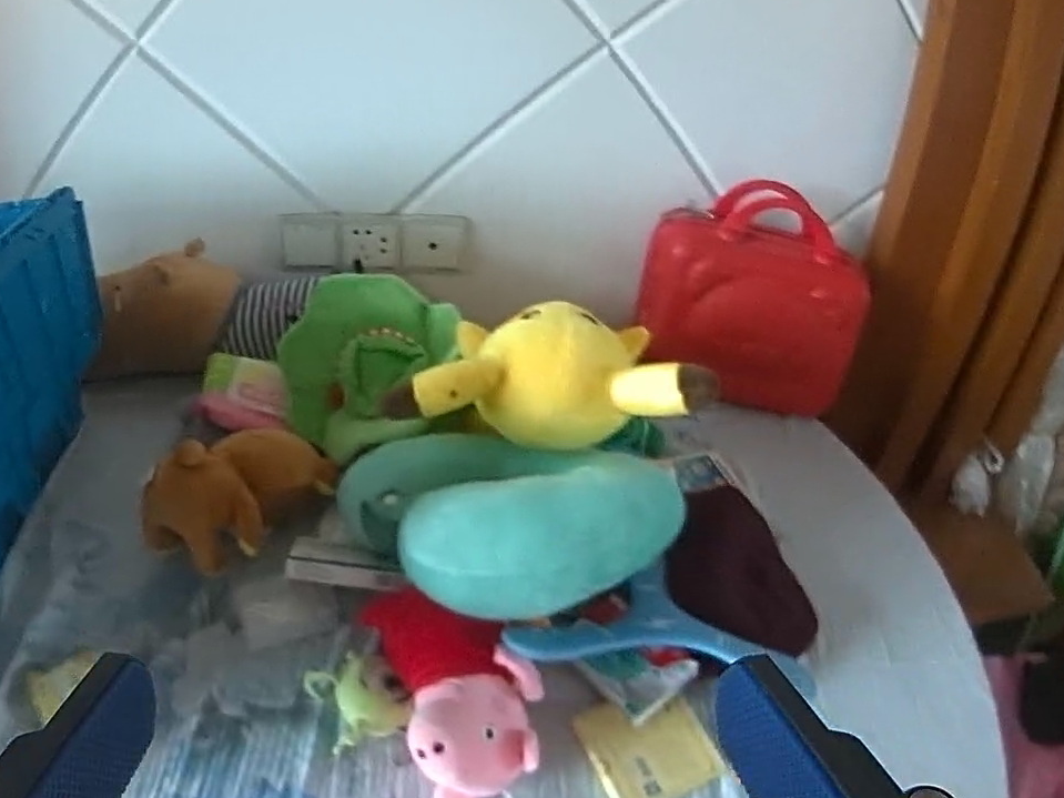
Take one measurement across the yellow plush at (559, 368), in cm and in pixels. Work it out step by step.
Real span ≈ 12.3 cm
Edges: (539, 447), (576, 306)
Span in the image = √((576 − 539)² + (447 − 306)²) = 146 px
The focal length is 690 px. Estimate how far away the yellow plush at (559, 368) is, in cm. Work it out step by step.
Distance from the camera = focal length × real span ÷ span in the image = 690 × 12.3 ÷ 146 = 58.1 cm
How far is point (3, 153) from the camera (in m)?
0.770
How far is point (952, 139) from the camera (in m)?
0.651
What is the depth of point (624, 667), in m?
0.529
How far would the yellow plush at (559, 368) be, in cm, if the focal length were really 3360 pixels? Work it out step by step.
Distance from the camera = focal length × real span ÷ span in the image = 3360 × 12.3 ÷ 146 = 283.1 cm
